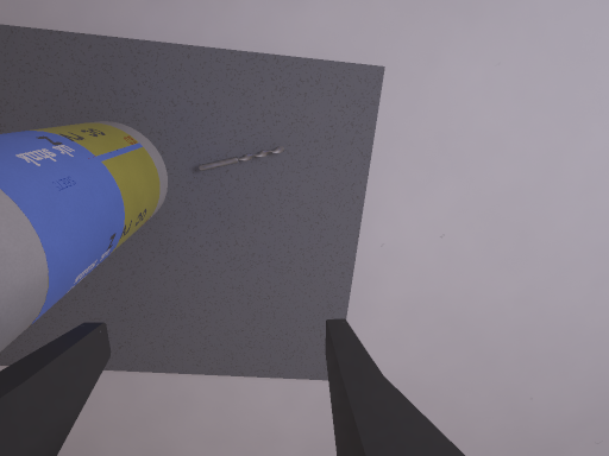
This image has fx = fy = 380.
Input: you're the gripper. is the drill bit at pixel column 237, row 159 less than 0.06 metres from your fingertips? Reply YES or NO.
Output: NO
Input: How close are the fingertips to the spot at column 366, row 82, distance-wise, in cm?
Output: 16.3 centimetres
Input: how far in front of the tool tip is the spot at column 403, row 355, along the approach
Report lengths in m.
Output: 0.128 metres
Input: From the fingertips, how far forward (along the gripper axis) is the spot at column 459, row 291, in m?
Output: 0.127 metres
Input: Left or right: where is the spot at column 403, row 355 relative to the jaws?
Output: right
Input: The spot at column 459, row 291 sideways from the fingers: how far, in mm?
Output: right by 143 millimetres
